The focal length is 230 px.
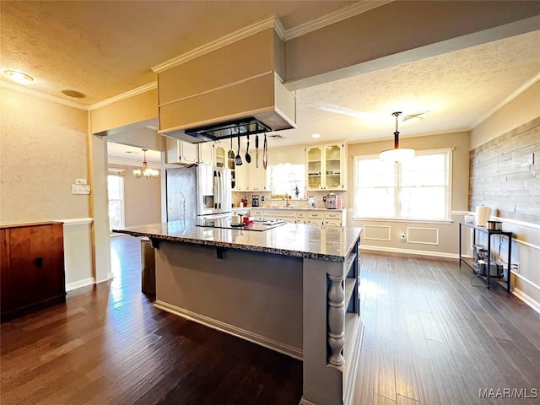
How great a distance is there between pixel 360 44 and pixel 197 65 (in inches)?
52.1

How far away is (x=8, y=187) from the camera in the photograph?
2514 millimetres

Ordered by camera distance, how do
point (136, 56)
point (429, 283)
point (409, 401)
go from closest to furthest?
1. point (409, 401)
2. point (136, 56)
3. point (429, 283)

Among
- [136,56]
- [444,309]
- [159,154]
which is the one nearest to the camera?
[136,56]

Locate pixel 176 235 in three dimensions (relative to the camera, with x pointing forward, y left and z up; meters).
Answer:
(1.86, 0.76, -0.27)

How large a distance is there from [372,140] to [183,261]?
4479 mm

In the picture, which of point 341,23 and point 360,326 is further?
point 360,326

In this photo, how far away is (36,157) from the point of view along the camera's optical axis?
107 inches

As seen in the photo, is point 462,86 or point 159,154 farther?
point 159,154

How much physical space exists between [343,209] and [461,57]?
3184 millimetres

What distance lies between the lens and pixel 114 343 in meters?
1.92

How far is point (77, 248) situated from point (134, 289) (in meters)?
0.99

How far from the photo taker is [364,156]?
4996 millimetres

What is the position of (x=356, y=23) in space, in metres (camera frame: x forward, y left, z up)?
(1.50, -0.57, 1.19)

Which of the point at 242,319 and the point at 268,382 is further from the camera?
the point at 242,319

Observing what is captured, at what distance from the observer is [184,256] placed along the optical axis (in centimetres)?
234

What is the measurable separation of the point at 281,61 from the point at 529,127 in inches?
116

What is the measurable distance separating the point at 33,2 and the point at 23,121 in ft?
5.94

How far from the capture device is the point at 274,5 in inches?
57.6

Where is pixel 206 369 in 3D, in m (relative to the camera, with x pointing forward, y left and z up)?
(1.64, 0.46, -1.21)

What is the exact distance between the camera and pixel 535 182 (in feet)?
7.96

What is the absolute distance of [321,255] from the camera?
1.23 meters

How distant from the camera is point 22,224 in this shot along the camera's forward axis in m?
2.49
